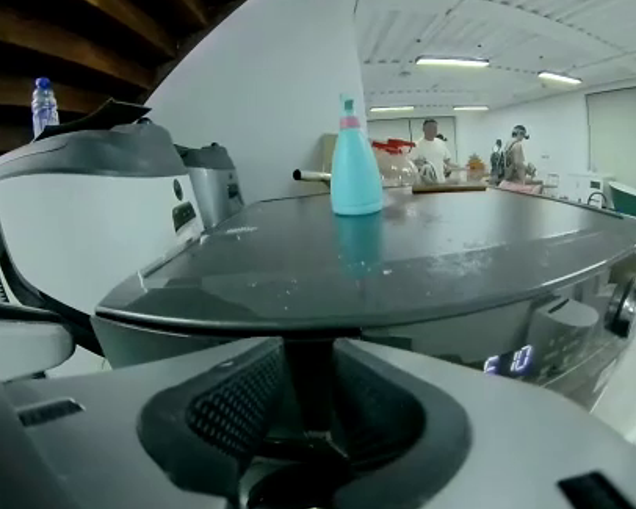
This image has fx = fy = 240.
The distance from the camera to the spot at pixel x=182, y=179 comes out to 551 mm.
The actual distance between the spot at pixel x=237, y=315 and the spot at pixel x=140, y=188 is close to 394 mm.
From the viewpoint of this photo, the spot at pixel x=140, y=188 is 364 mm away.
